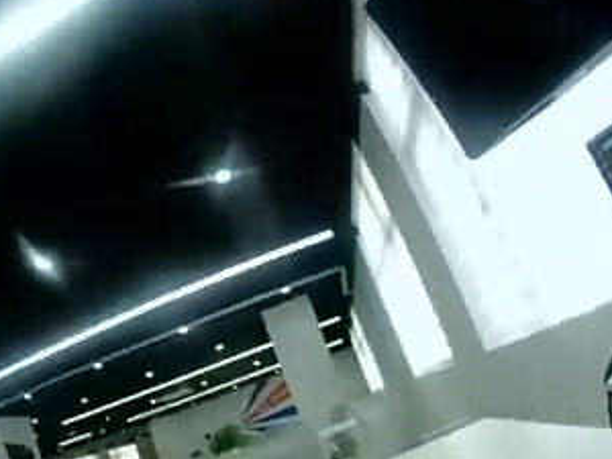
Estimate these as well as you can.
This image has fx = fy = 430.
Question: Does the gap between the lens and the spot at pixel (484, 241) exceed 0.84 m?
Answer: yes

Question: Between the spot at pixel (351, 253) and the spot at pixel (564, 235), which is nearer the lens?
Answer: Pretty sure it's the spot at pixel (564, 235).

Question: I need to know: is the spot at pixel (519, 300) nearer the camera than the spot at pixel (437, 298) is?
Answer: yes

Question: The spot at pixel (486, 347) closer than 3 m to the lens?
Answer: yes

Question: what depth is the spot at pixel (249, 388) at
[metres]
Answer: Somewhere near 5.20 m.

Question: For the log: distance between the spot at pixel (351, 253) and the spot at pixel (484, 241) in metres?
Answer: Looks like 3.62 m.

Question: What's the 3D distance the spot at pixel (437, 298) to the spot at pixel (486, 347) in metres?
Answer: Looks like 0.58 m.

